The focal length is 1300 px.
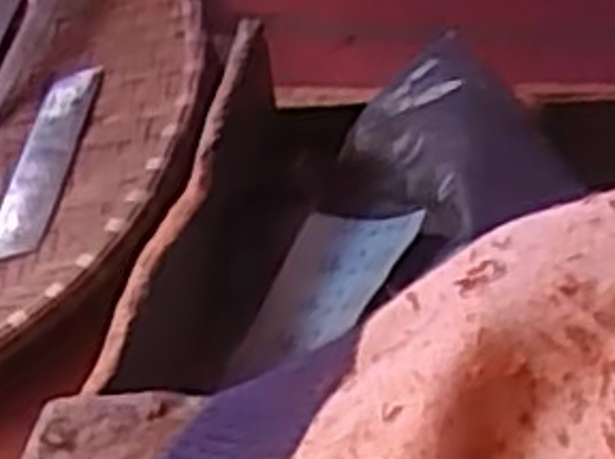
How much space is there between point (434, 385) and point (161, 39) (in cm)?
35.8

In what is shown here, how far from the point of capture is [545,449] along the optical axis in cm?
24.2

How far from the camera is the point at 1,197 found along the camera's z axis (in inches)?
21.30

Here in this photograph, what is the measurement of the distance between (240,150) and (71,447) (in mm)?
164

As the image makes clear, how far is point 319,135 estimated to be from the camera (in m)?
0.46

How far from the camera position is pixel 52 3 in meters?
0.60

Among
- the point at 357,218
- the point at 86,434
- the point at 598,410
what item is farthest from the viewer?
the point at 357,218

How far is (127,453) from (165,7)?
0.30 metres

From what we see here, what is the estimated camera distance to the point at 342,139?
0.46 meters

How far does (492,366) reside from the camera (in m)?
0.25

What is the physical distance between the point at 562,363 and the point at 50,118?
14.29 inches

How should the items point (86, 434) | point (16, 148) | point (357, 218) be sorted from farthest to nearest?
point (16, 148) > point (357, 218) > point (86, 434)

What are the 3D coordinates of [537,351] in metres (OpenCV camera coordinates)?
(0.044, 0.023, 0.247)

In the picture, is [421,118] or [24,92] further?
[24,92]

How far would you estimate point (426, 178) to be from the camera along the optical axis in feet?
1.35

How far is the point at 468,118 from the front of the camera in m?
0.42

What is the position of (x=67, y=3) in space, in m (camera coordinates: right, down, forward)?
(-0.108, -0.102, 0.600)

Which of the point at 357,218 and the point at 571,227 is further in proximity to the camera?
the point at 357,218

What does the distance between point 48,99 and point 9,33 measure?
4.5 centimetres

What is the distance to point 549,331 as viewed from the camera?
0.25 metres

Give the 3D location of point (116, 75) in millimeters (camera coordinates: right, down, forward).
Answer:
(-83, -66, 572)

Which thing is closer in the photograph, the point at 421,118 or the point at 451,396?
the point at 451,396

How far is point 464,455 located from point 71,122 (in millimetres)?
353
